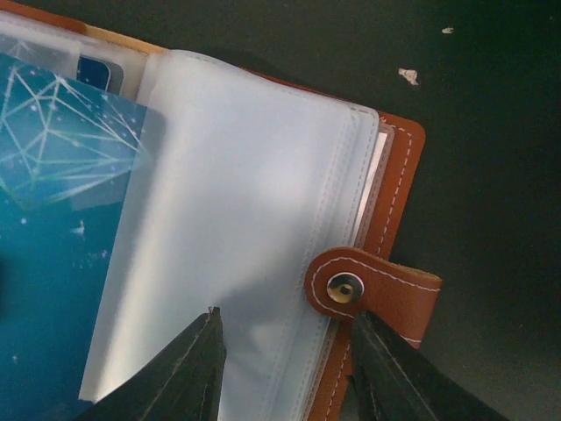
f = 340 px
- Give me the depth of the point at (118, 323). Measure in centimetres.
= 9.5
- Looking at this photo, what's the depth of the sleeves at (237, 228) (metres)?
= 0.093
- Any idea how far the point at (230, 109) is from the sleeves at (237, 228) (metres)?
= 0.031
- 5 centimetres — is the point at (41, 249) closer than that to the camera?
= no
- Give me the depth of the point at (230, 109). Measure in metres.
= 0.089
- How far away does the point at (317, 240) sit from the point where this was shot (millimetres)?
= 93
